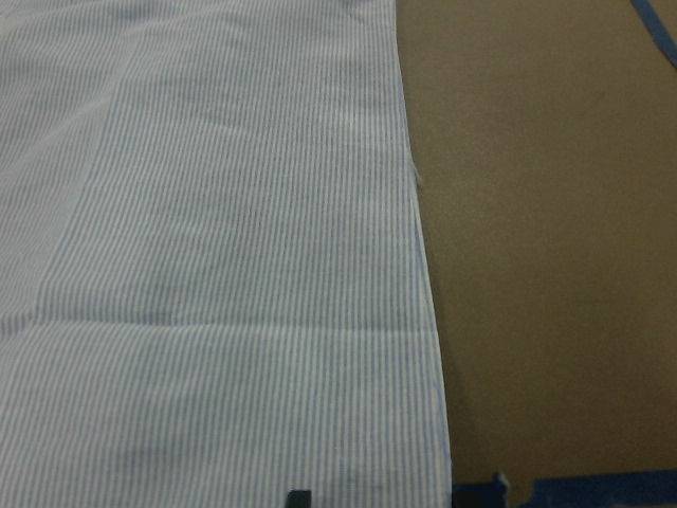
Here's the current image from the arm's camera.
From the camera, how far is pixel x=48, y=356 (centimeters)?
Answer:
The depth is 18.7 cm.
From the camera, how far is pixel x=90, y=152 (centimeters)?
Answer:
The depth is 24.2 cm.
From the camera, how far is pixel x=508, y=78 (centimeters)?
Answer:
The depth is 25.2 cm.
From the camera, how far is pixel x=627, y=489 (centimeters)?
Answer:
The depth is 15.4 cm.
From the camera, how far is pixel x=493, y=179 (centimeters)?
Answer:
The depth is 22.0 cm.
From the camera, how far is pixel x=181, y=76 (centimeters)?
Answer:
The depth is 26.6 cm.
